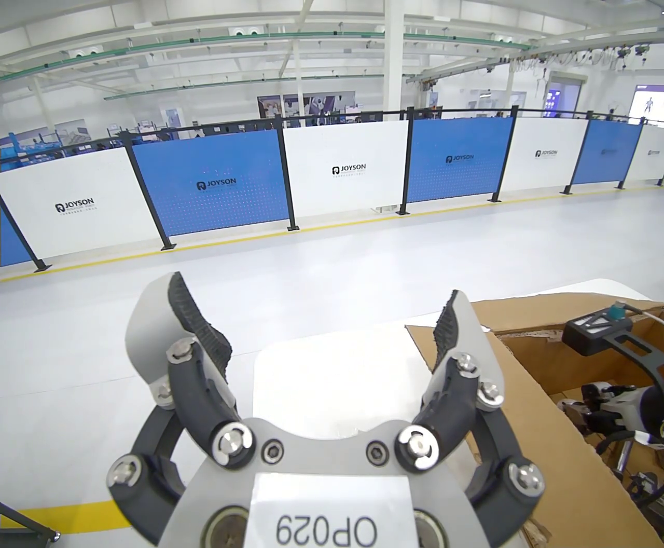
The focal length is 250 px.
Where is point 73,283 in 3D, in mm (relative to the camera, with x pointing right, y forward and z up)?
(-2287, 2161, -27)

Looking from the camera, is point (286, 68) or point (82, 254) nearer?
point (82, 254)

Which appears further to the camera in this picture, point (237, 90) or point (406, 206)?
point (237, 90)

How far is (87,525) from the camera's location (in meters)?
0.724

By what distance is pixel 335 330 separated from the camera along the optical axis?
1465 millimetres

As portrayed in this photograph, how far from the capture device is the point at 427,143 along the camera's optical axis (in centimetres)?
272.8

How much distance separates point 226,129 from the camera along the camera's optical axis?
2.477m

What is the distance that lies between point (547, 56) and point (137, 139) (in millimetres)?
11210

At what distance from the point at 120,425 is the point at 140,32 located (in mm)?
8610

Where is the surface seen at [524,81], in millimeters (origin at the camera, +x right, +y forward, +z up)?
(6821, 7642, 6671)

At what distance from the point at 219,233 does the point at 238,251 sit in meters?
0.620

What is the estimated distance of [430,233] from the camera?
247.4 cm

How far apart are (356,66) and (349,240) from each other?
8.491 meters

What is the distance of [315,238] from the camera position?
8.381 ft

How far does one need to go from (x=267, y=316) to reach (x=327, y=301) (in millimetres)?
408

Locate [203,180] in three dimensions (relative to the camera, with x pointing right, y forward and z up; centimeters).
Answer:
(-119.9, 247.6, 101.0)

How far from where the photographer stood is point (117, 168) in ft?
7.444

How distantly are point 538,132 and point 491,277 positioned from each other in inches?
101.32

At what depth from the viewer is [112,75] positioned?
6.739 meters

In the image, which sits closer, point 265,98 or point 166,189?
point 166,189

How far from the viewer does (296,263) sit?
2160 mm
